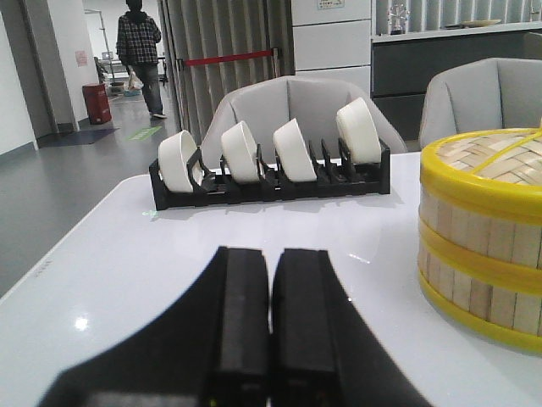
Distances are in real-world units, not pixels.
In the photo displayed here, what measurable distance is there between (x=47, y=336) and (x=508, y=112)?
3.582ft

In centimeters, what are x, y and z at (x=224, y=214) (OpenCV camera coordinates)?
(-7.7, 4.8, 68.3)

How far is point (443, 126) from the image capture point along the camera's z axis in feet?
3.305

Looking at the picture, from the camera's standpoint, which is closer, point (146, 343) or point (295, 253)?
point (146, 343)

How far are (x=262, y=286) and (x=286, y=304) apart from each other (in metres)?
0.011

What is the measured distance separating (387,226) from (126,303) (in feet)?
1.175

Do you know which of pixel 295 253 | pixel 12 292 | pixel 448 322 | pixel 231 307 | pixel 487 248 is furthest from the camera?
pixel 12 292

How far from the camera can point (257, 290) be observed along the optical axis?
100mm

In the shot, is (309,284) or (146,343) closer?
(146,343)

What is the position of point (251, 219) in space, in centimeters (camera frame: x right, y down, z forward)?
(-3.3, 5.5, 65.7)

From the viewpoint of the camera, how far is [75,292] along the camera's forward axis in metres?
0.498

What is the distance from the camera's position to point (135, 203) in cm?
76.1

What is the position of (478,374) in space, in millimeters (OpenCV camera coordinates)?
(165, 152, 335)

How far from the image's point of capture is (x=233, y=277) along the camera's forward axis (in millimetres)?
101

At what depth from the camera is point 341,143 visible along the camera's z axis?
2.516 feet

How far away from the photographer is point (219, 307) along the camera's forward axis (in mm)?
91

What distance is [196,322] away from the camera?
0.276 feet

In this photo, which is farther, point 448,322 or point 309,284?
point 448,322

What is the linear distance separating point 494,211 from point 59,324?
0.436 metres

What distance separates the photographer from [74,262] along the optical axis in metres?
0.569

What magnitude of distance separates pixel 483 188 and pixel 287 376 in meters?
0.313

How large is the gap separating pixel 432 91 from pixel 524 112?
0.226m

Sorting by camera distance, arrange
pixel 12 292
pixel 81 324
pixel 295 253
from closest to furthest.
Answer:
pixel 295 253
pixel 81 324
pixel 12 292
